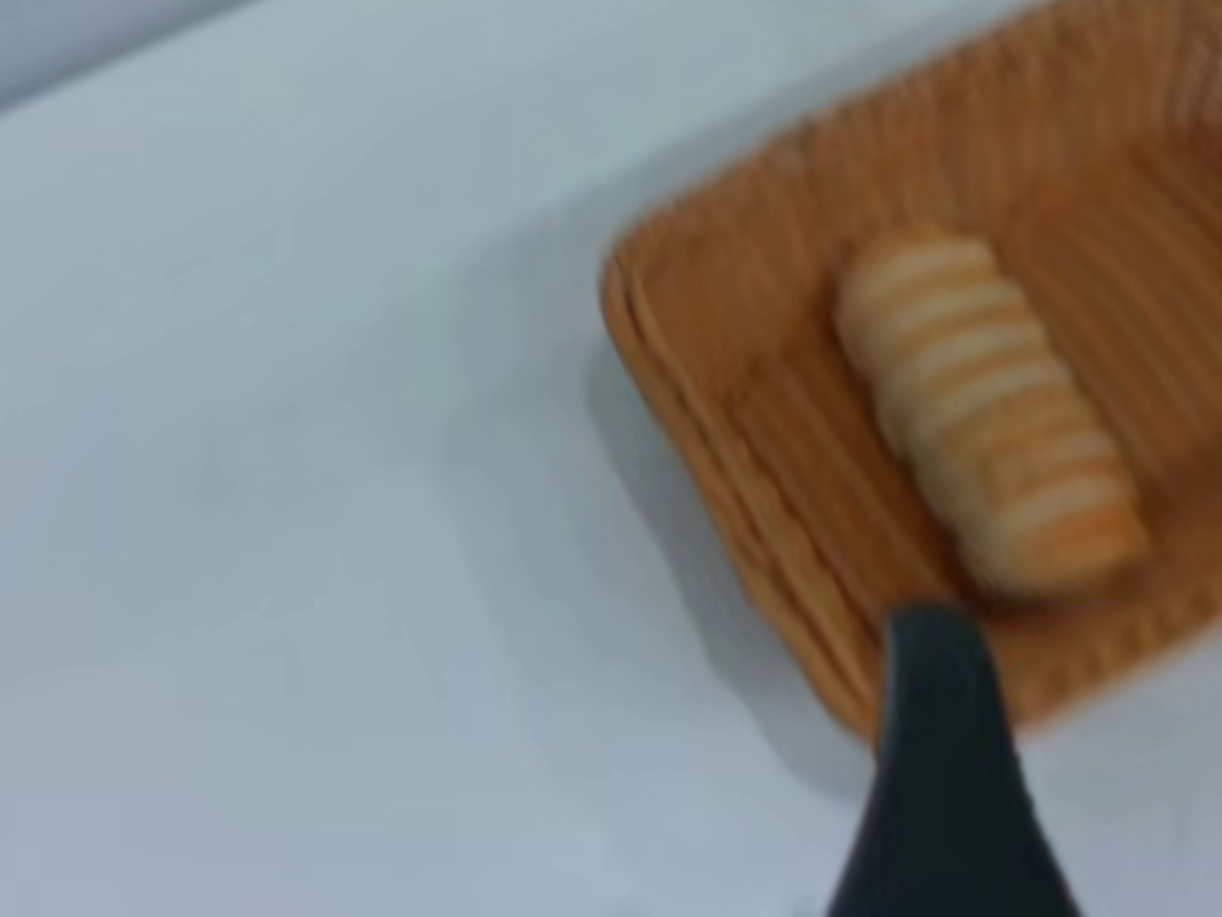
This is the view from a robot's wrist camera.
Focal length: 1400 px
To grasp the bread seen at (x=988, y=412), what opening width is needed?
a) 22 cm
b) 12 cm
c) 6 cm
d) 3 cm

c)

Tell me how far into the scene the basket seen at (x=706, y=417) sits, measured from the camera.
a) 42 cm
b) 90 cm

a)

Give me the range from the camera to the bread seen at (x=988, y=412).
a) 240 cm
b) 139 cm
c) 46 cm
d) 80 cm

c)

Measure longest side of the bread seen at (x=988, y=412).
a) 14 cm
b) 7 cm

a)

